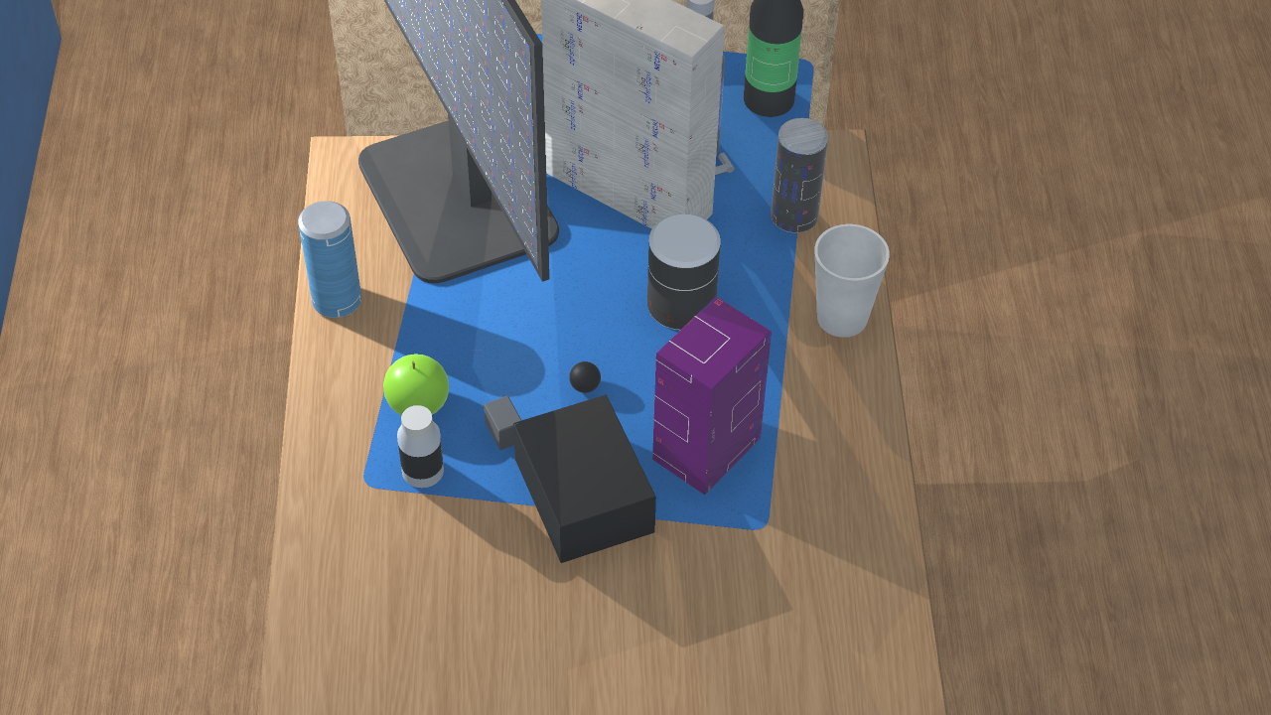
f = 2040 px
The distance between the lens and the ball at x=585, y=376 is 6.9 feet.
The can at x=798, y=175 is at a depth of 7.2 feet.
The segment joining the ball at x=585, y=376 and pixel x=629, y=176 has a length of 0.8 feet.
In the real scene, the can at x=798, y=175 and the bottle at x=420, y=448 are separated by 1.7 feet, point to point.
The range from the camera to the bottle at x=420, y=448 is 6.6 feet.
Out of pixel x=401, y=121 and the block at x=501, y=421, the one further from the camera is pixel x=401, y=121.
